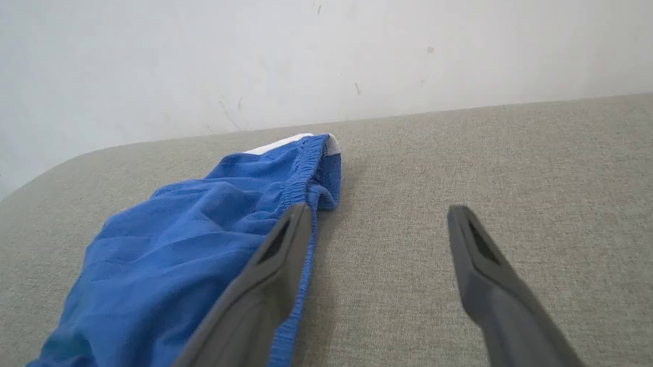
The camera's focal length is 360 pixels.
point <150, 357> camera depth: 18.3 cm
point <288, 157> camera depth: 30.9 cm
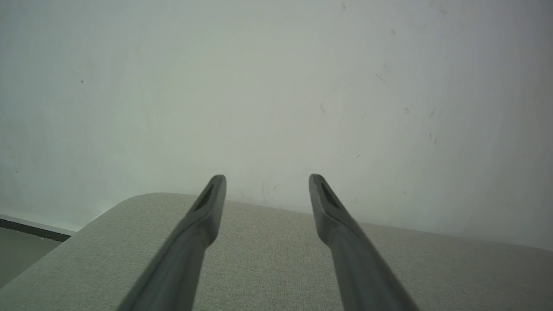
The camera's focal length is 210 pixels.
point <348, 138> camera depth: 55.1 cm
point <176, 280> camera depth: 5.8 cm
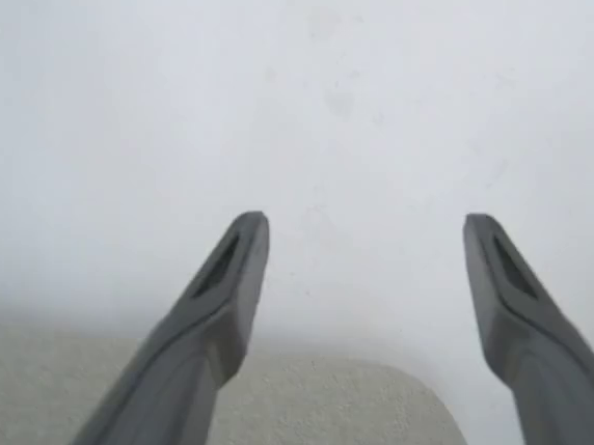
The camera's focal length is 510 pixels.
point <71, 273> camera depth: 51.7 cm
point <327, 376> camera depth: 44.8 cm
